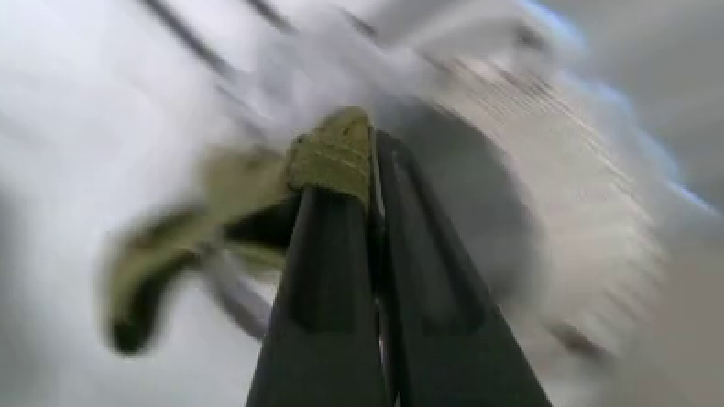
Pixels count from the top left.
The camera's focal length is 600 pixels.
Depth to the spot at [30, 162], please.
Somewhere near 79.1cm.

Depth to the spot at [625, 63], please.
Somewhere near 129.8cm.

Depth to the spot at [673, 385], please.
Somewhere near 116.8cm.

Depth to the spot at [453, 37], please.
Somewhere near 123.6cm.

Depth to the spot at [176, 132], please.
Somewhere near 90.7cm.

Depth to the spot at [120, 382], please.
Somewhere near 81.8cm.

